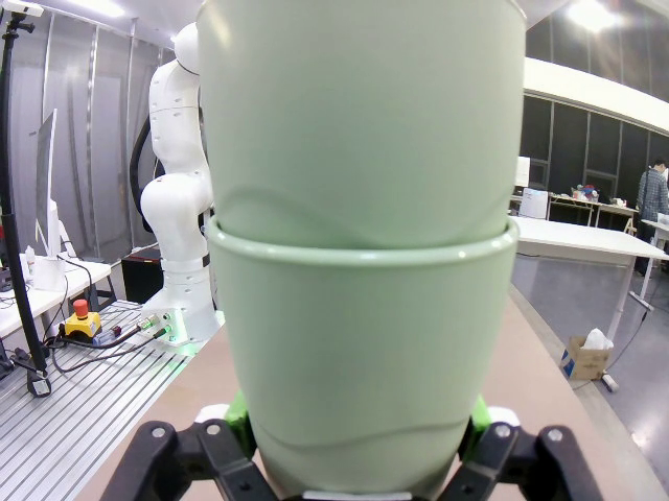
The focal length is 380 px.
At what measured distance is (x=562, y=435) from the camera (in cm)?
8.0

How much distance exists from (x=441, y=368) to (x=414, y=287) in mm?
21

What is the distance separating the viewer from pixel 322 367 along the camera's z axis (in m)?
0.071

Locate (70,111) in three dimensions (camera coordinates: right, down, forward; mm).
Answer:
(-2395, -1382, 2627)

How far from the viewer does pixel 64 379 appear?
64.4 centimetres

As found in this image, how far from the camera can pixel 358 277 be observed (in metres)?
0.062

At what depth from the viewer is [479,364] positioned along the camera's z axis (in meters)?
0.078

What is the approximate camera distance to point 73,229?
9.699 feet

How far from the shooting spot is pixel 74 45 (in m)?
2.408

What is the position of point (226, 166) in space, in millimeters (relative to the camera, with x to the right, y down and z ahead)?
(-20, -18, 66)

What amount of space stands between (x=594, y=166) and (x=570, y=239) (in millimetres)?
4963

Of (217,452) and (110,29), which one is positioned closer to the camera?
(217,452)

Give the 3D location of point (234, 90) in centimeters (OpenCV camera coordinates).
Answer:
(-1.7, -3.0, 5.9)

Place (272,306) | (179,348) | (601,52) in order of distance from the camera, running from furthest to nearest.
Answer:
(601,52), (179,348), (272,306)

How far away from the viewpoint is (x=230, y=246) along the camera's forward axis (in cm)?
6.8

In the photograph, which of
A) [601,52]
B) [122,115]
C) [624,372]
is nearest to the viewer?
[624,372]

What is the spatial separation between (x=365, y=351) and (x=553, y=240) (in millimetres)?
1792

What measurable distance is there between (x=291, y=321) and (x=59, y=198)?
11.973ft

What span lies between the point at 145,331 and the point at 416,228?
888 millimetres

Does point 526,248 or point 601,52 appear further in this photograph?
point 601,52

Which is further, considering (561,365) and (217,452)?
(561,365)

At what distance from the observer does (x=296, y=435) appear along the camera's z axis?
0.267ft
